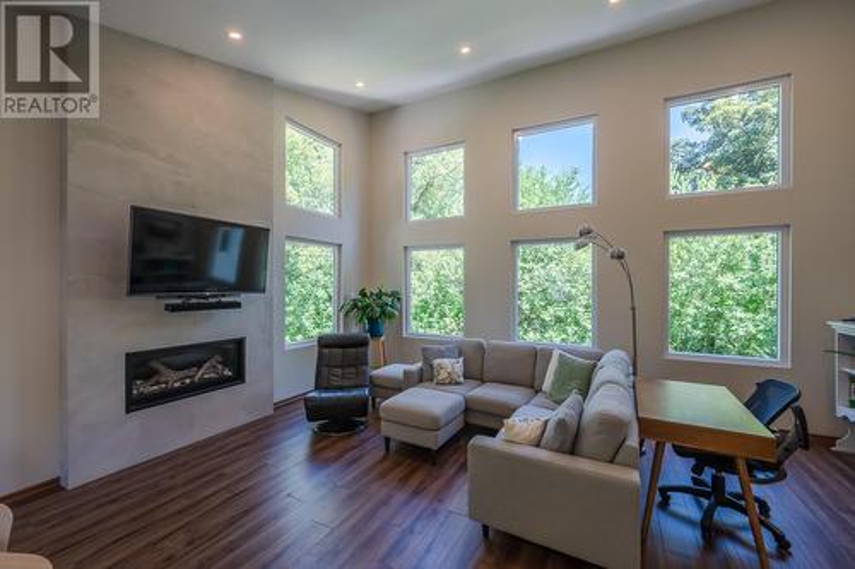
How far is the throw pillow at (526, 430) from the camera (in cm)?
232.2
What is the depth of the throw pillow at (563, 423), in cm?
219.3
